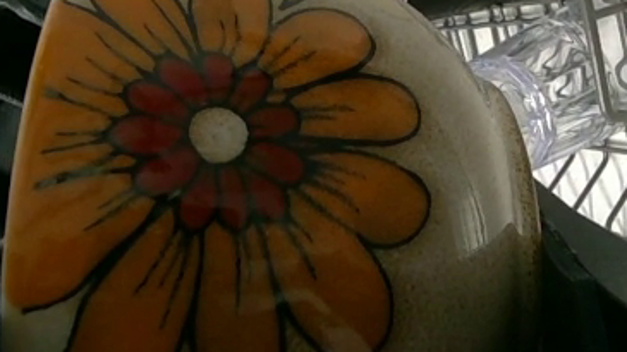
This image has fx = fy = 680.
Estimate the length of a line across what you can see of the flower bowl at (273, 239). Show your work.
Actual size ≈ 6.5 cm
Edge pixels: (11, 204), (535, 204)
Size in pixels = 535 - 11 = 524 px
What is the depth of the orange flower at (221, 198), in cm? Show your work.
Actual size ≈ 4.5 cm
Edge pixels: (14, 184), (427, 212)
Size in pixels = √((427 - 14)² + (212 - 184)²) = 414 px
Depth = focal length · actual size / size in pixels = 680 · 4.5 / 414 = 7.4 cm
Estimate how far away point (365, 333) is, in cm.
7.5
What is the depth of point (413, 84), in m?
0.088
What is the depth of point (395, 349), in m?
0.076
